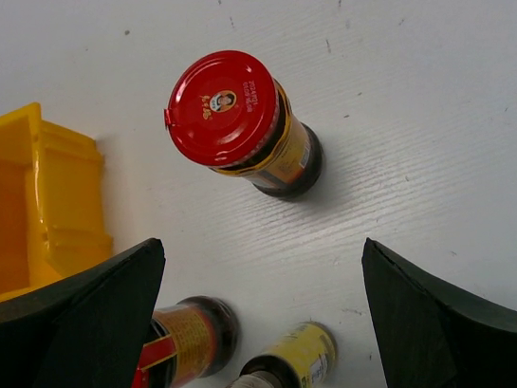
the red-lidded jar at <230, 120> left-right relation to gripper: Left.
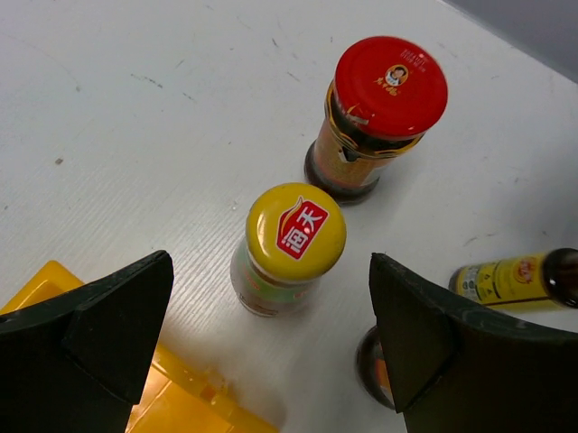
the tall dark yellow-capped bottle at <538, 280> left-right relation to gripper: Right.
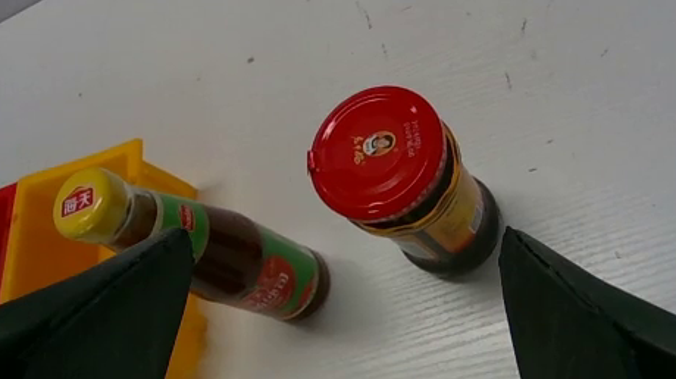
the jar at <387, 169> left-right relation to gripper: Right.
